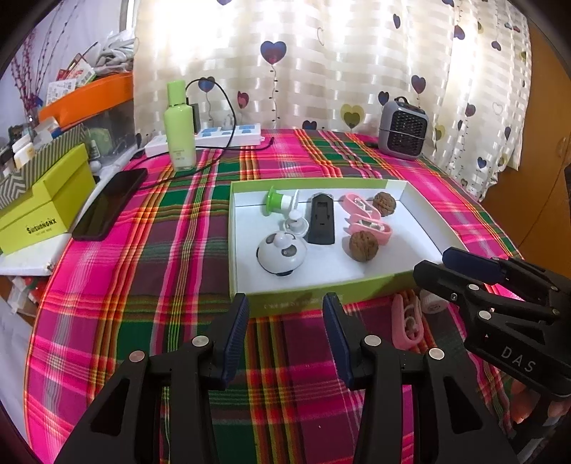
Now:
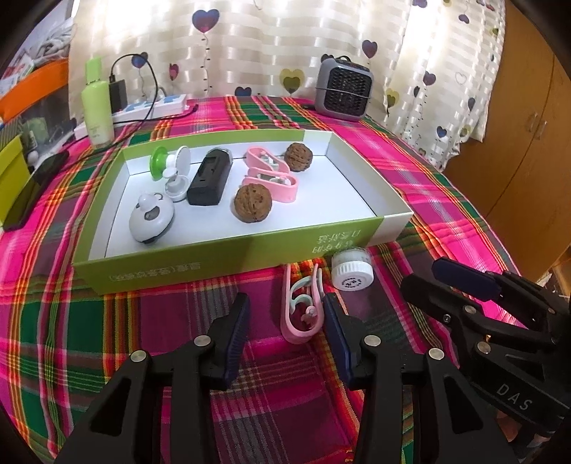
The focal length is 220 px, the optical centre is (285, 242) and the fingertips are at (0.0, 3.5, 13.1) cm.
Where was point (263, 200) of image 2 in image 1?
[374, 245]
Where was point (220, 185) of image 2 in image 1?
[332, 227]
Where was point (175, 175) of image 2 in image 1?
[300, 218]
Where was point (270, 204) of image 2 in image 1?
[377, 248]
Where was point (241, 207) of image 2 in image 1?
[357, 250]
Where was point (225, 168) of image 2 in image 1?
[333, 212]
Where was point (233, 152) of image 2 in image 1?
[334, 197]
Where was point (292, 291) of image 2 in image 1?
[404, 315]
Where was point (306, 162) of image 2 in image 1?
[392, 210]
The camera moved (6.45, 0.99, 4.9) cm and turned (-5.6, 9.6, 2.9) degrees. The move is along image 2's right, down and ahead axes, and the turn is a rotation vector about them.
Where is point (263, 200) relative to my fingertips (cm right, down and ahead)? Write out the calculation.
Same point in image 1: (374, 245)
Lens distortion: too large to triangulate
Estimated depth ≈ 15.4 cm
Right of the camera = (x − centre x) × depth / focal length = (263 − 285) × 15.4 / 220 = -1.5 cm
Down from the camera = (y − centre y) × depth / focal length = (200 − 242) × 15.4 / 220 = -2.9 cm
Offset = (right, down, depth) − fingertips = (-1.5, -2.9, 15.4) − (0.0, 3.5, 13.1) = (-1.5, -6.4, 2.3) cm
Between the fingers? no
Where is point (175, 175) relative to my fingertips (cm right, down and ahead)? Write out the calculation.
Same point in image 1: (300, 218)
Lens distortion: too large to triangulate
Estimated depth ≈ 15.8 cm
Right of the camera ≈ -9.0 cm
Down from the camera ≈ -5.5 cm
Offset = (right, down, depth) − fingertips = (-9.0, -5.5, 15.8) − (0.0, 3.5, 13.1) = (-9.0, -9.0, 2.7) cm
Between the fingers? no
